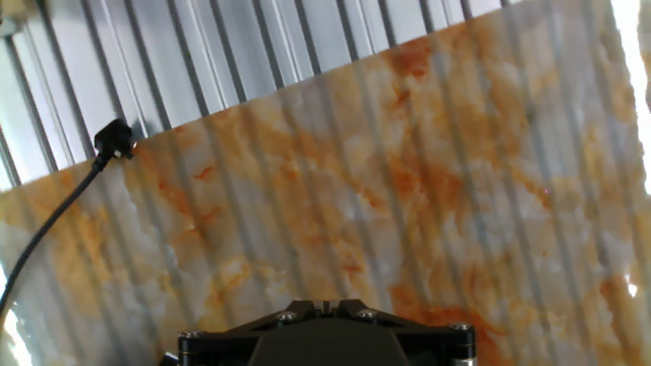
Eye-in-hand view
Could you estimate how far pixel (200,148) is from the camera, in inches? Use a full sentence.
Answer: The distance from the camera to pixel (200,148) is 18.4 inches.
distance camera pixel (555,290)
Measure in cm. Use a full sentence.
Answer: The camera sees pixel (555,290) at a depth of 49.8 centimetres.
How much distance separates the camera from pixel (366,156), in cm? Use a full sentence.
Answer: Looking through the camera, pixel (366,156) is about 47.5 centimetres away.
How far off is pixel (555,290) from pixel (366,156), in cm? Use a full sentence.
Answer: distance from pixel (366,156) to pixel (555,290) is roughly 25.2 centimetres
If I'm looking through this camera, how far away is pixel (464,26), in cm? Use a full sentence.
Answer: The range from the camera to pixel (464,26) is 46.6 centimetres.
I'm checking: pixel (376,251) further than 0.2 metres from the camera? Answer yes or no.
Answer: Yes.
